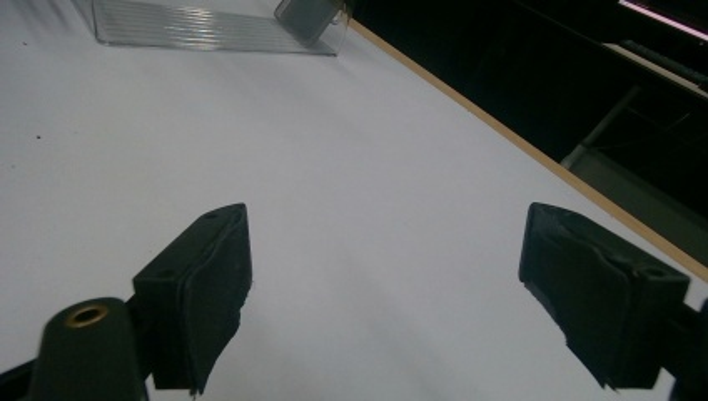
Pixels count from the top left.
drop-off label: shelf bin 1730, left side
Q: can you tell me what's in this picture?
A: two dark gripper fingers reach over a mostly bare white table, with a clear ribbed object and a grey piece near the top left and a dark area beyond the table's edge.
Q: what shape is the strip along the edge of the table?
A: it's a long, thin, straight strip.
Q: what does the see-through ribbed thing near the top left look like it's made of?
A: it looks like it's made of clear plastic.
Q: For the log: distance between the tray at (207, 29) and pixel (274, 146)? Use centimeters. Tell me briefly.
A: Roughly 19.1cm.
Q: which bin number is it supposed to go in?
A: bin 1730
